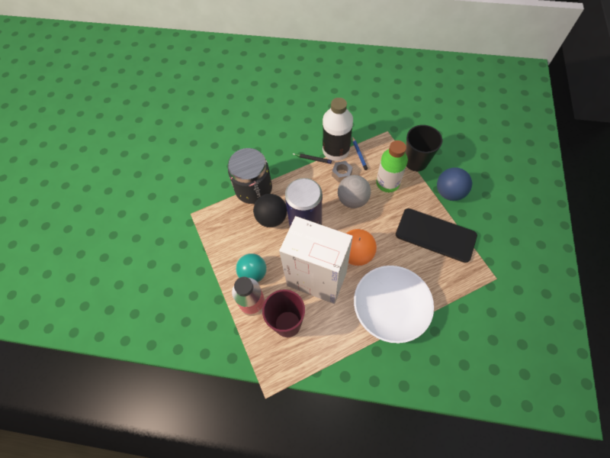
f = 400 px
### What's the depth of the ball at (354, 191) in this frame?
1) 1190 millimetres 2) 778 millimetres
2)

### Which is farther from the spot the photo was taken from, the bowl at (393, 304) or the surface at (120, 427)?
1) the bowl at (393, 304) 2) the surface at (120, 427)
2)

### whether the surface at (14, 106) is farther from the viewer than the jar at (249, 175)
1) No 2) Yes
2)

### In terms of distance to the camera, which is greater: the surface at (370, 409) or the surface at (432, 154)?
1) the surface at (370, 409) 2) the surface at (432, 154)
1)

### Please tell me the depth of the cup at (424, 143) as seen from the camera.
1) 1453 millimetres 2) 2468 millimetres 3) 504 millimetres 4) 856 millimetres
4)

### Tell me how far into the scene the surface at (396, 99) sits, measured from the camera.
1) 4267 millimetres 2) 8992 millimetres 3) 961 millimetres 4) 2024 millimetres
3)

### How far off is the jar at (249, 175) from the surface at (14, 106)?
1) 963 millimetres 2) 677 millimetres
2)

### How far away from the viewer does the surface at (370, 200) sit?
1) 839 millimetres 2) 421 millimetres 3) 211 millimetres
1)

